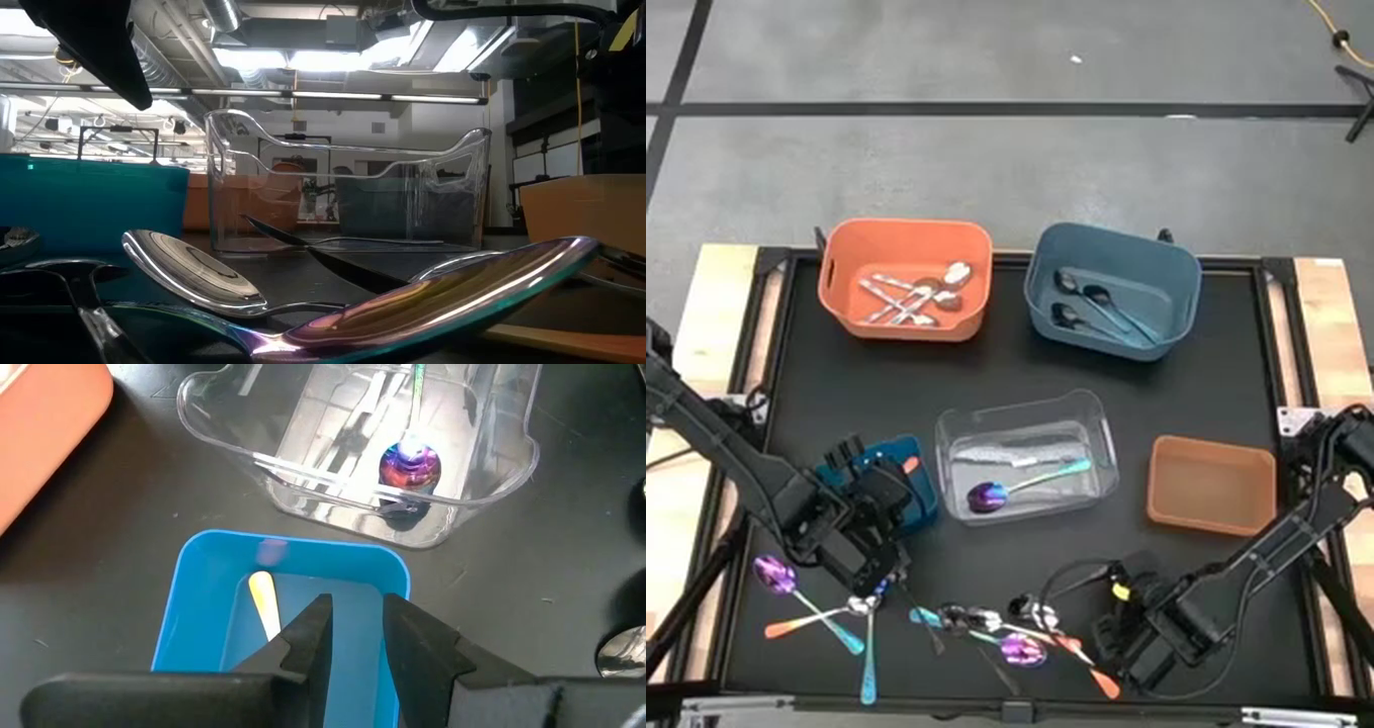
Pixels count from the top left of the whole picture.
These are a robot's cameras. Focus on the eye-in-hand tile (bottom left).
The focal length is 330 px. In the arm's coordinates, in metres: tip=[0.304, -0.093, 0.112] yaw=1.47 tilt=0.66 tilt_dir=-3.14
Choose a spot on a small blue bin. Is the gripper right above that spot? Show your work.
Small blue bin: pixel (348, 629)
Going straight down, the gripper lands at: (356, 630)
Gap right in the image ≈ -0.005 m
Gap up in the image ≈ 0.000 m
Image right, in the arm's axes = (cos(yaw), sin(yaw)) = (cos(1.47), sin(1.47)) = (0.101, 0.995)
Image up, in the arm's axes = (-sin(yaw), cos(yaw)) = (-0.995, 0.101)
Move = gap right × image right + gap up × image up = -0.005 × (0.101, 0.995) + 0.000 × (-0.995, 0.101) = (-0.001, -0.005) m
Goal = tip + move = (0.304, -0.093) + (-0.001, -0.005) = (0.303, -0.098) m
Length of the move = √((-0.001)² + (-0.005)²) = 0.005 m
Lined up (within 0.02 m)? 0.005 < 0.02, so yes
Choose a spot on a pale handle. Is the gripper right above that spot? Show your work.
Pale handle: pixel (264, 602)
Going straight down, the gripper lands at: (356, 630)
Gap right in the image ≈ -0.065 m
Gap up in the image ≈ 0.020 m
Image right, in the arm's axes = (cos(yaw), sin(yaw)) = (cos(1.47), sin(1.47)) = (0.101, 0.995)
Image up, in the arm's axes = (-sin(yaw), cos(yaw)) = (-0.995, 0.101)
Move = gap right × image right + gap up × image up = -0.065 × (0.101, 0.995) + 0.020 × (-0.995, 0.101) = (-0.026, -0.063) m
Goal = tip + move = (0.304, -0.093) + (-0.026, -0.063) = (0.278, -0.156) m
Length of the move = √((-0.026)² + (-0.063)²) = 0.068 m
Lined up (within 0.02 m)? 0.068 ≥ 0.02, so no
